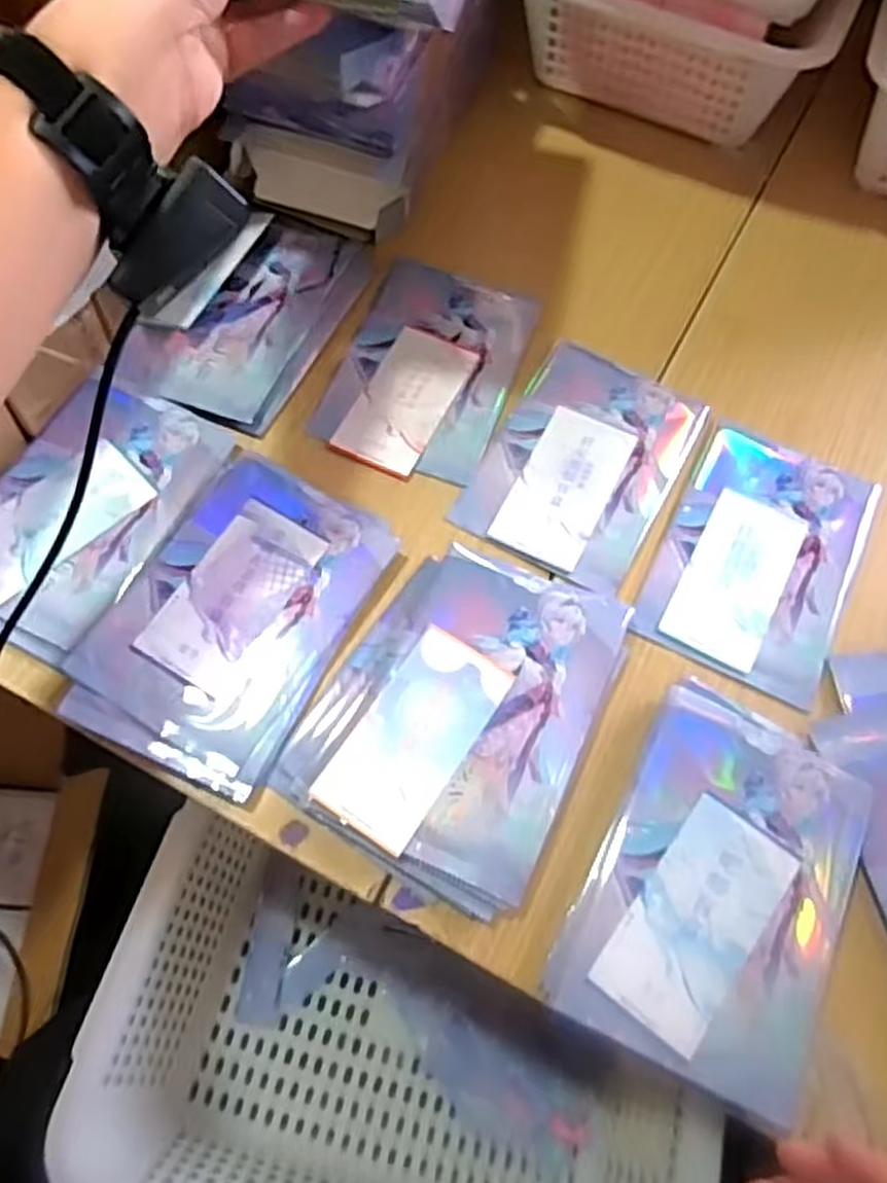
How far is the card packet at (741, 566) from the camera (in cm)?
52.4
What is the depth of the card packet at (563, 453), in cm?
54.7
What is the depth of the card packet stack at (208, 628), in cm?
48.3
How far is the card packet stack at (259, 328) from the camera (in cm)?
57.8
